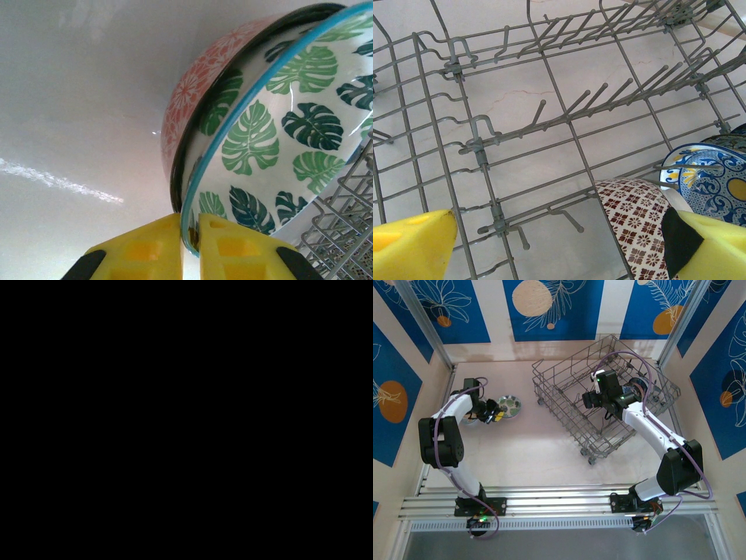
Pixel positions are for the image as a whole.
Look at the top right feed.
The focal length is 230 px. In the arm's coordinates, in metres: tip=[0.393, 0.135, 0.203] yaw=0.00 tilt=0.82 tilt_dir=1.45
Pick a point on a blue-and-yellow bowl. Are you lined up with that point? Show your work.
Blue-and-yellow bowl: pixel (711, 181)
Going straight down, the gripper lands at: (538, 221)
Error right in the image ≈ 0.190 m
Error up in the image ≈ 0.045 m
Image right, in the arm's axes = (cos(yaw), sin(yaw)) = (cos(0.00), sin(0.00)) = (1.000, 0.000)
Image up, in the arm's axes = (-sin(yaw), cos(yaw)) = (0.000, 1.000)
Move = error right × image right + error up × image up = 0.190 × (1.000, 0.000) + 0.045 × (0.000, 1.000) = (0.190, 0.045) m
New position = tip + move = (0.393, 0.135) + (0.190, 0.045) = (0.583, 0.180) m
Length of the move = √(0.190² + 0.045²) = 0.195 m
Lined up (within 0.02 m)? 0.195 ≥ 0.02, so no
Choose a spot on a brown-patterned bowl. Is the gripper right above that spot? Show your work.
Brown-patterned bowl: pixel (635, 227)
Going straight down, the gripper lands at: (538, 221)
Error right in the image ≈ 0.062 m
Error up in the image ≈ -0.003 m
Image right, in the arm's axes = (cos(yaw), sin(yaw)) = (cos(0.00), sin(0.00)) = (1.000, 0.000)
Image up, in the arm's axes = (-sin(yaw), cos(yaw)) = (0.000, 1.000)
Move = error right × image right + error up × image up = 0.062 × (1.000, 0.000) + (-0.003) × (0.000, 1.000) = (0.062, -0.003) m
New position = tip + move = (0.393, 0.135) + (0.062, -0.003) = (0.455, 0.132) m
Length of the move = √(0.062² + (-0.003)²) = 0.062 m
Lined up (within 0.02 m)? 0.062 ≥ 0.02, so no
